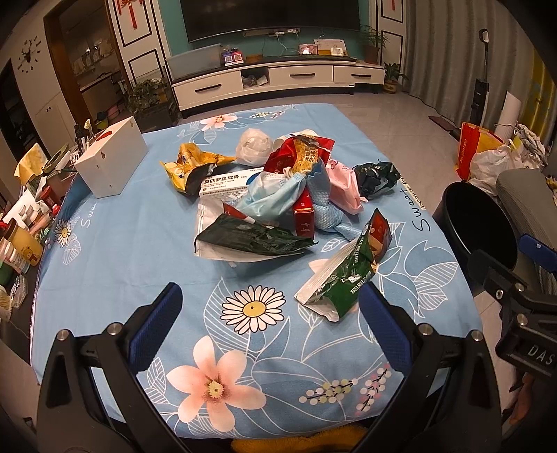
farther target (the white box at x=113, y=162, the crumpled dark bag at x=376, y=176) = The white box
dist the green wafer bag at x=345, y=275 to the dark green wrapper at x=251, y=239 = 107 mm
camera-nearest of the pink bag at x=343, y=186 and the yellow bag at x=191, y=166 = The pink bag
